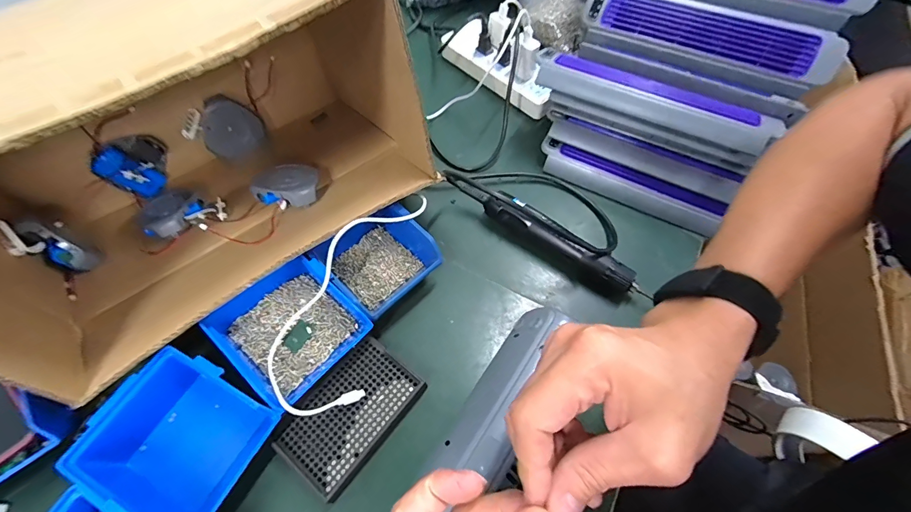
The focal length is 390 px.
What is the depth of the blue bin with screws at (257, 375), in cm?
40.7
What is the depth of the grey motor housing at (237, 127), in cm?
54.1
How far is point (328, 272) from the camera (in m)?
0.375
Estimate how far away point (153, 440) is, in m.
0.322
